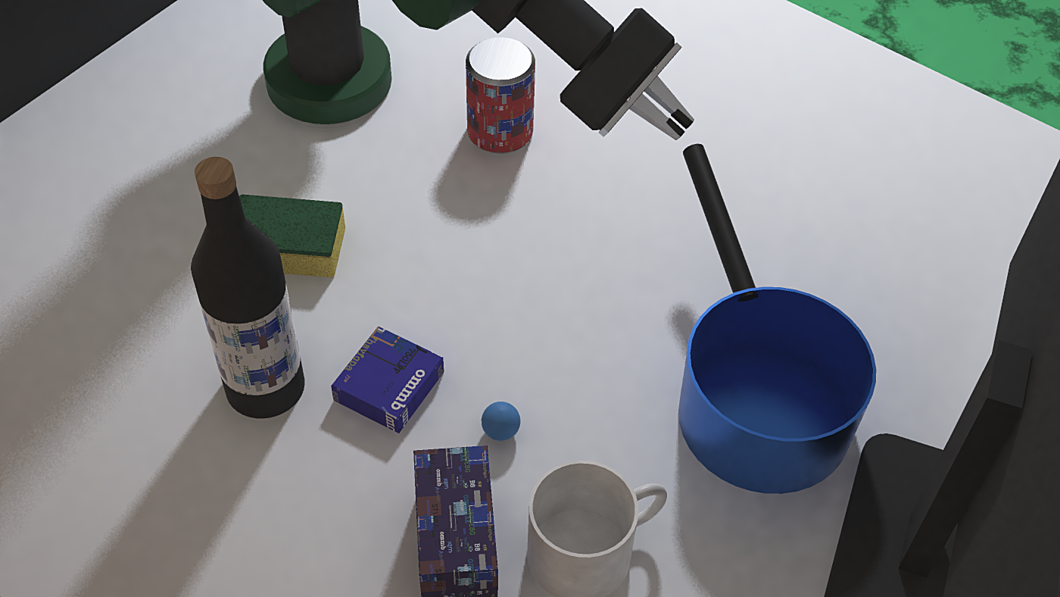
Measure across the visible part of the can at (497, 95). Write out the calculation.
True span ≈ 7.2 cm
Opposite edges: (466, 95), (534, 95)
Span in pixels = 534 − 466 = 68 px
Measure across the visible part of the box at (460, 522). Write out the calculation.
True span ≈ 6.3 cm
Opposite edges: (417, 524), (493, 521)
Span in pixels = √((493 − 417)² + (524 − 521)²) = 76 px
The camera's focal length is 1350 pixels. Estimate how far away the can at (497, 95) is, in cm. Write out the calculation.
Depth = focal length × true span / span in pixels = 1350 × 7.2 / 68 = 142.9 cm
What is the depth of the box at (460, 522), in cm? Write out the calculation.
Depth = focal length × true span / span in pixels = 1350 × 6.3 / 76 = 111.9 cm
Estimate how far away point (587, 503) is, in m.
1.21
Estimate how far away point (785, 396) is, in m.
1.30
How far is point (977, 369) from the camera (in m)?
1.33
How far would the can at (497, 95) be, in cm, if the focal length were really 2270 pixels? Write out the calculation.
Depth = focal length × true span / span in pixels = 2270 × 7.2 / 68 = 240.4 cm
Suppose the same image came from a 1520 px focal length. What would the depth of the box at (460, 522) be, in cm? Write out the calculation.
Depth = focal length × true span / span in pixels = 1520 × 6.3 / 76 = 126.0 cm
